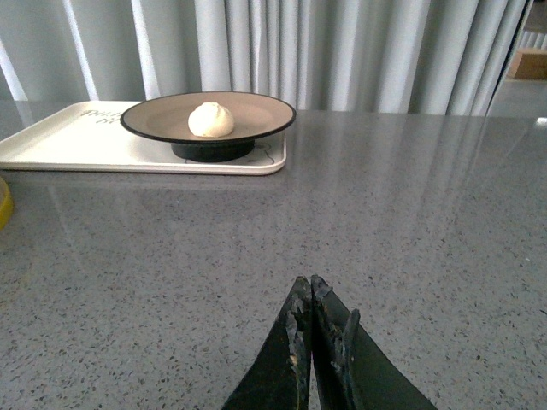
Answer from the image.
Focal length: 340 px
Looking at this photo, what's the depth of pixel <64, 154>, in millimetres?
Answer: 451 mm
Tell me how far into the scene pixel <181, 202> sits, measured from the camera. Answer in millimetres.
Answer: 353 mm
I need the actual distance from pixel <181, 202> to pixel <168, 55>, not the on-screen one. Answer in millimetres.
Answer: 411 mm
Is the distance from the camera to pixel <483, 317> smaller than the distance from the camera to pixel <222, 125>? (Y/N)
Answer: Y
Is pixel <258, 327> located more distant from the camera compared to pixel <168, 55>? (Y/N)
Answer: N
